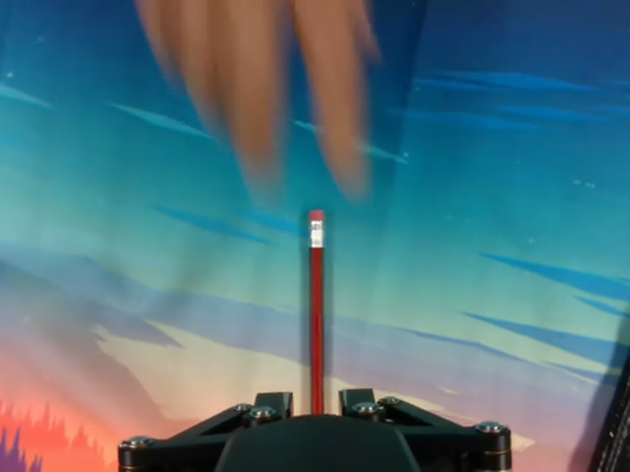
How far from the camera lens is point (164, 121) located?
0.317 metres

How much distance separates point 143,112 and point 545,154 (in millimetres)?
219

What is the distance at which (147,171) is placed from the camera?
318 millimetres

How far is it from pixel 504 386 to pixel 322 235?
133 millimetres

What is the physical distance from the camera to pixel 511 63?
32.4 centimetres

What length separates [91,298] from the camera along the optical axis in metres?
0.319

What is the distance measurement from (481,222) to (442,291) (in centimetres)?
4.4

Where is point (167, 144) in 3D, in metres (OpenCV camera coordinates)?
(-0.079, -0.049, 0.318)

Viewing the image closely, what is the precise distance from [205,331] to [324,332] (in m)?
0.065

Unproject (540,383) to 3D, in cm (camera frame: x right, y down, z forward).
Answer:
(12.6, 8.3, 33.2)

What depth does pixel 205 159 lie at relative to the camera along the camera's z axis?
0.319 metres

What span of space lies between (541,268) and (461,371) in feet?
0.239

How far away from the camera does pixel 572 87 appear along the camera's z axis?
0.326 m

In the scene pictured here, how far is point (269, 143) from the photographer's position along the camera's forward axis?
320mm

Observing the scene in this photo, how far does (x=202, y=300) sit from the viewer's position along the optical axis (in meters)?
0.322

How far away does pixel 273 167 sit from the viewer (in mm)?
321

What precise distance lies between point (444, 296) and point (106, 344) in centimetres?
18.6

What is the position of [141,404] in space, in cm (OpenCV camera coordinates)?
(-9.4, 9.2, 32.3)
